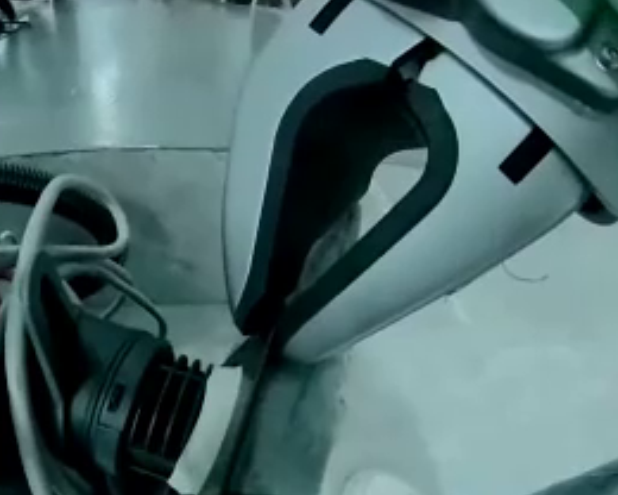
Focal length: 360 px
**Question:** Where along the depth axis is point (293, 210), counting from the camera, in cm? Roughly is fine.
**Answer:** Approximately 13 centimeters.

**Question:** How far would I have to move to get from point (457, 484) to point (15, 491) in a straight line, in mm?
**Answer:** Estimated: 639 millimeters.

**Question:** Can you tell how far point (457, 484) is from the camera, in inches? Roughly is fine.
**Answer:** Maybe 20 inches.

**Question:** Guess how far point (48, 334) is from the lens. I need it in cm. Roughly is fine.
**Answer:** The camera is 10 centimeters from point (48, 334).

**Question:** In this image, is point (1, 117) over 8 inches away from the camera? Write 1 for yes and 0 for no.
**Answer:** 1

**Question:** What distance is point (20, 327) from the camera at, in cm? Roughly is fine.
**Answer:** Roughly 9 centimeters.

